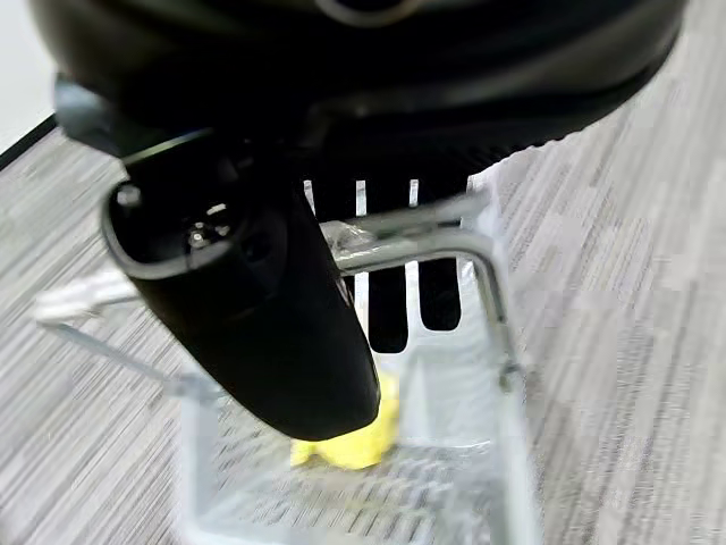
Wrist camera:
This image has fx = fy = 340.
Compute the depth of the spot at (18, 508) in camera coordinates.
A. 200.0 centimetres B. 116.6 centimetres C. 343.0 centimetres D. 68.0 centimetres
D. 68.0 centimetres
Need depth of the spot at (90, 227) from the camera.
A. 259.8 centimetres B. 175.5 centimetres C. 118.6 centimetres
C. 118.6 centimetres
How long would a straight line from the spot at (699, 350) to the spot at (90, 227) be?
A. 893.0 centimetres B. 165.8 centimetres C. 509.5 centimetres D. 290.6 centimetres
B. 165.8 centimetres
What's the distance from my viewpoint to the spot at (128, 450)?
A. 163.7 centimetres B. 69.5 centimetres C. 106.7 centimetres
B. 69.5 centimetres
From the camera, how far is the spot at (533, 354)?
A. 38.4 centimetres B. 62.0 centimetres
B. 62.0 centimetres
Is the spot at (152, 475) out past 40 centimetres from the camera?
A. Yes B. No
A. Yes
